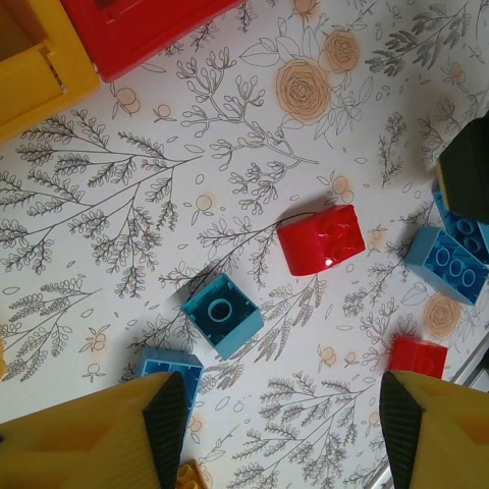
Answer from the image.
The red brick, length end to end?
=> 2.0 inches
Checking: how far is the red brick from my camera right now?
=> 9.6 inches
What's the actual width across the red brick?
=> 1.3 inches
